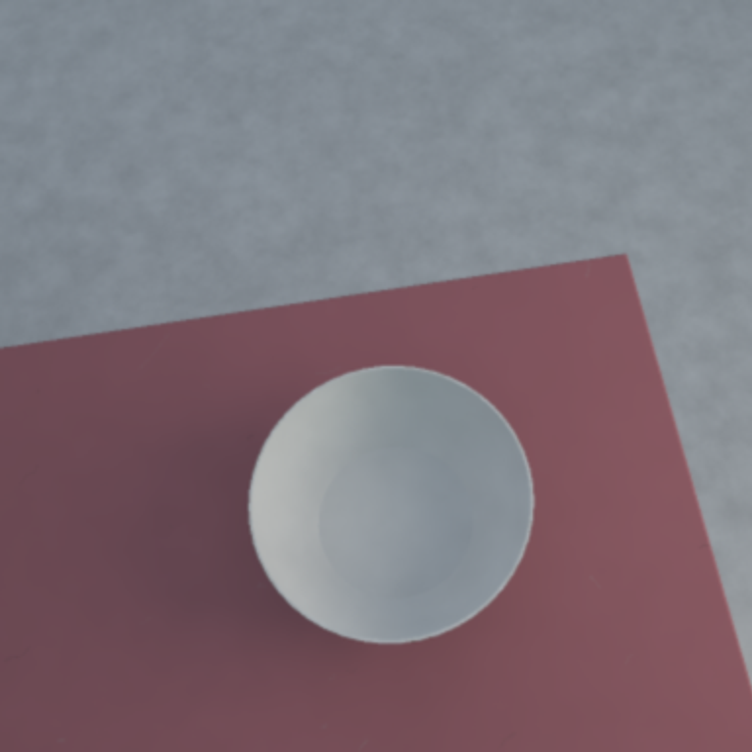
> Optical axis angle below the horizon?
66°.
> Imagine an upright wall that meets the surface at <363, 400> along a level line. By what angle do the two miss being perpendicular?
61°.
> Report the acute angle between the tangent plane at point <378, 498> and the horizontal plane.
0°.
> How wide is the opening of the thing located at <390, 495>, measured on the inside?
14.9 cm.
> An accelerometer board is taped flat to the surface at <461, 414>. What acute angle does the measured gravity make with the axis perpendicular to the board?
62°.
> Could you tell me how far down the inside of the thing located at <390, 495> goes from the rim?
5.1 cm.
